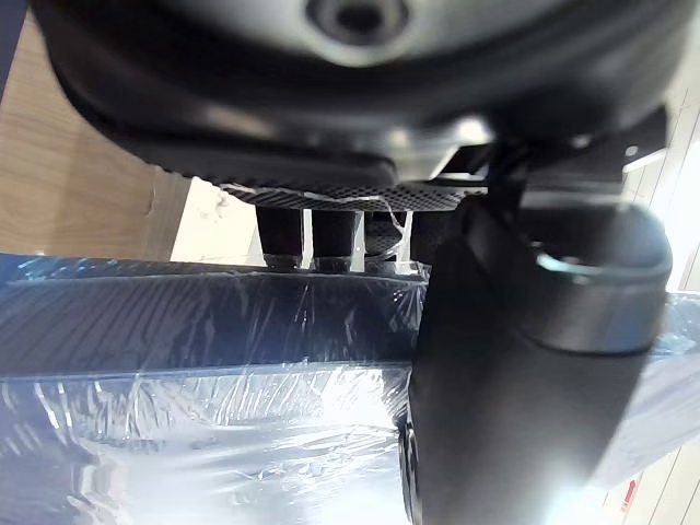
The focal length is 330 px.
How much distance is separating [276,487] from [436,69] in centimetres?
11.5

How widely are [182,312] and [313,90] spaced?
5.7cm

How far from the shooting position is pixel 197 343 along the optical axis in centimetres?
7.1

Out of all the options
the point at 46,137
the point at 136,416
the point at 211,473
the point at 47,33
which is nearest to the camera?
the point at 47,33

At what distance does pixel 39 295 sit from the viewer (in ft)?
0.248

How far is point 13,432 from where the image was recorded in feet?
0.228

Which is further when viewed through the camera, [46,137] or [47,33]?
[46,137]

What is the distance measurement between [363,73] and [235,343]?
58 millimetres

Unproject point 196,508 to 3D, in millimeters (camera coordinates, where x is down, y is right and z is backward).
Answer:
(69, -51, -99)

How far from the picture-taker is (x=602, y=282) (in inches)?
1.50

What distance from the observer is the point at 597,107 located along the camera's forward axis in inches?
1.82

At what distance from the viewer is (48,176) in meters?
0.488

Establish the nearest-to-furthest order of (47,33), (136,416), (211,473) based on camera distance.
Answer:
(47,33), (136,416), (211,473)

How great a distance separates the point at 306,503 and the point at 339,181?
0.105m

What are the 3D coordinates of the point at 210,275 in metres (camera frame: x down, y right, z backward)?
(-0.001, -0.040, -0.084)

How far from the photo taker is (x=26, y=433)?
0.070m

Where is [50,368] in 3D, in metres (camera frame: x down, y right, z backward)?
(0.018, -0.063, -0.066)

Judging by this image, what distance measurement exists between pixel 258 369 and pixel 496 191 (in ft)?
0.186

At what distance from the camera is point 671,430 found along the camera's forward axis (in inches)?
3.86

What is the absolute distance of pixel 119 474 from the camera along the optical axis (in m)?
0.084

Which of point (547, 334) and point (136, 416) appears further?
point (136, 416)

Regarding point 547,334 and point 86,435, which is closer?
point 547,334

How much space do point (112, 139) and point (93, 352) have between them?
0.044 meters
